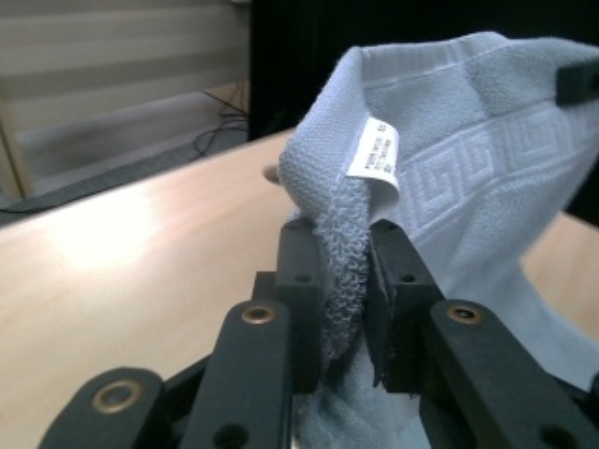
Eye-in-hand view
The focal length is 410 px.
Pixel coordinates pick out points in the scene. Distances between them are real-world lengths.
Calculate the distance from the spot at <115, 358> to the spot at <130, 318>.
~3.5cm.
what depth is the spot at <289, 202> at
~46.6cm.
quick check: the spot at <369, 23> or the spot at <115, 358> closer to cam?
The spot at <115, 358>.
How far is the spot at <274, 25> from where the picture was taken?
~138.1cm.
